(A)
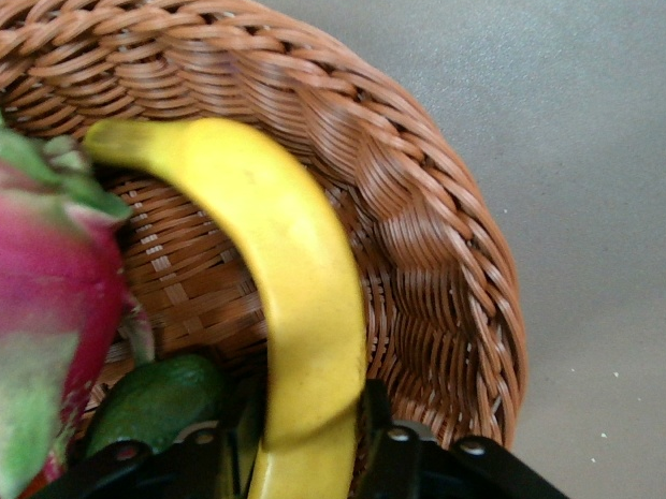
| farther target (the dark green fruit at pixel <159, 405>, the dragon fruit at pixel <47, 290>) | The dark green fruit |
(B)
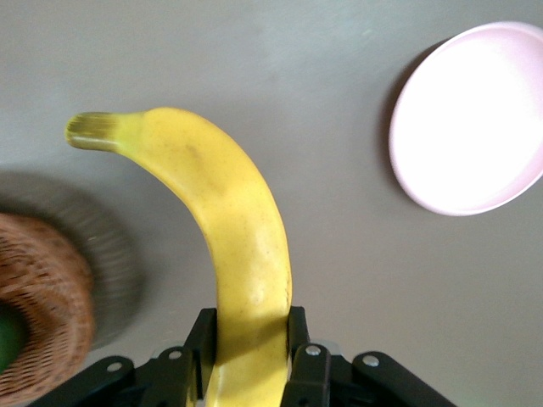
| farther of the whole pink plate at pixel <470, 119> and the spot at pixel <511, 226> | The spot at pixel <511, 226> |
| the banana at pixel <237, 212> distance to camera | 140 mm |
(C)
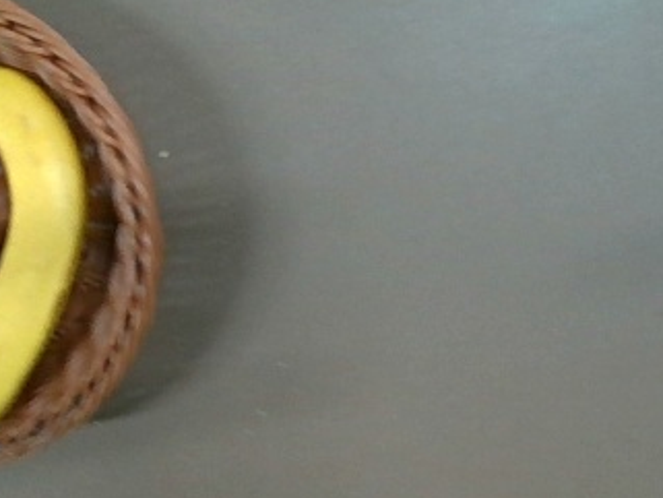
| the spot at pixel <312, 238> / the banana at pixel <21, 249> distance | 151 mm |
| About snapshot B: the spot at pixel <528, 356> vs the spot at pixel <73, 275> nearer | The spot at pixel <73, 275> |
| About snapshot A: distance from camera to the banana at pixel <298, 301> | 137 mm |
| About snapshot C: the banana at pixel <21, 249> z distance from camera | 379 mm |
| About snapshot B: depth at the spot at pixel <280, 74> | 334 mm |
